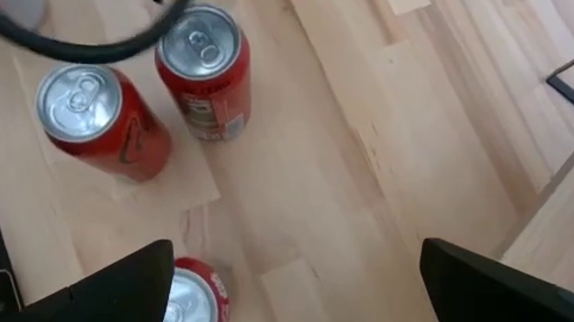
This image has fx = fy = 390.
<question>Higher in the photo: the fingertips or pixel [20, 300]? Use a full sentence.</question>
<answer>The fingertips are higher in the photo.</answer>
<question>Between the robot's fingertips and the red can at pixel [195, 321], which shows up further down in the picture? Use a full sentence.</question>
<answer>In the picture, the red can at pixel [195, 321] appears further down.</answer>
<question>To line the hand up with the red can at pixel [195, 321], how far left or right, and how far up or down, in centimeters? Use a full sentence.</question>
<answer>To line the gripper up with the red can at pixel [195, 321], it should move 5.0 centimetres to the left and 9.3 centimetres down.</answer>
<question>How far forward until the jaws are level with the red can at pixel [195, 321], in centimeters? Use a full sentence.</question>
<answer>Projected onto the approach axis, the distance from the fingertips to the red can at pixel [195, 321] comes to 8.2 centimetres.</answer>
